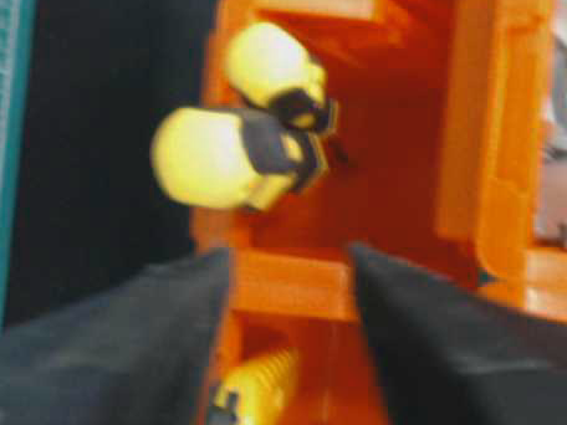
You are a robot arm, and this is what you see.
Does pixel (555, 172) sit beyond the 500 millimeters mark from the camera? No.
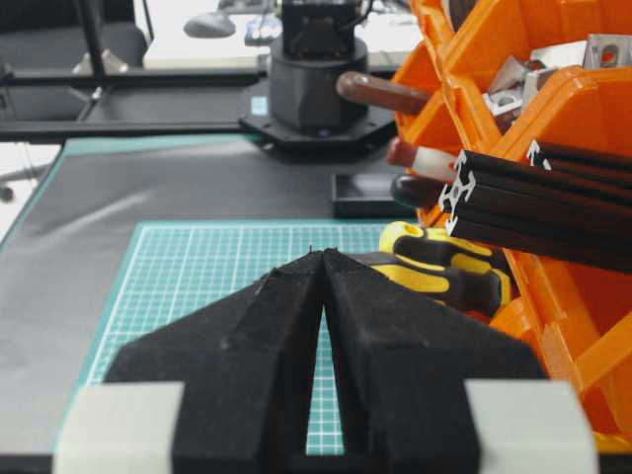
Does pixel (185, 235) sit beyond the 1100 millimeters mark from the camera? No.
